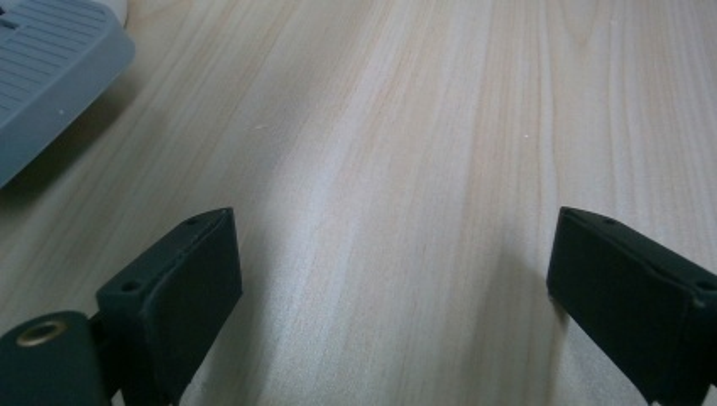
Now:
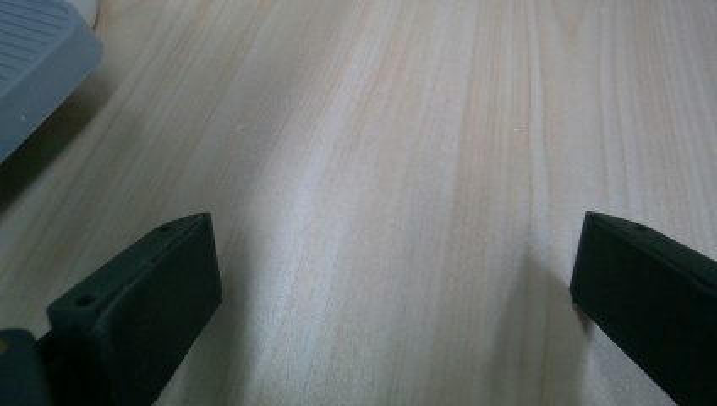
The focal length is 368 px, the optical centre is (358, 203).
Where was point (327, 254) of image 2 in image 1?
[341, 249]
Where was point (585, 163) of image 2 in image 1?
[593, 169]
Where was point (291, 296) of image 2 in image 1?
[306, 289]
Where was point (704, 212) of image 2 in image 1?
[710, 219]
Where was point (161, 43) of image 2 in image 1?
[186, 46]
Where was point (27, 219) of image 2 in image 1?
[57, 208]
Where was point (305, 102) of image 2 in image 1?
[322, 104]
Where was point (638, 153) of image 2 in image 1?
[645, 161]
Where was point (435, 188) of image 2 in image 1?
[446, 190]
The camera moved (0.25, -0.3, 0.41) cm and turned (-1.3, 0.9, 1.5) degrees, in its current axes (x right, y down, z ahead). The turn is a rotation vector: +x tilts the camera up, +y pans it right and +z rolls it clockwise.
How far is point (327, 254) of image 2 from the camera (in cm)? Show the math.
In image 1: (341, 249)
Lens distortion: small
Corrected for the turn = (341, 249) rotated by (1.3, -0.9, -1.5) degrees = (336, 241)
Parallax in y = 241 - 254 = -13 px
Pixels from centre = 241 - 203 = 38 px
Depth = (focal length * move down - pixels from centre * move ahead) / parallax = (368 * (-0.3) - 38 * 0.41) / (-13) = (-110.4 - 15.58) / (-13) = -125.98 / (-13) = 9.7 cm
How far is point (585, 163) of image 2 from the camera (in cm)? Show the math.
In image 1: (593, 169)
Lens distortion: small
Corrected for the turn = (593, 169) rotated by (1.3, -0.9, -1.5) degrees = (584, 155)
Parallax in y = 155 - 163 = -8 px, too small to triangulate
Estimated depth ~ 11.8 cm
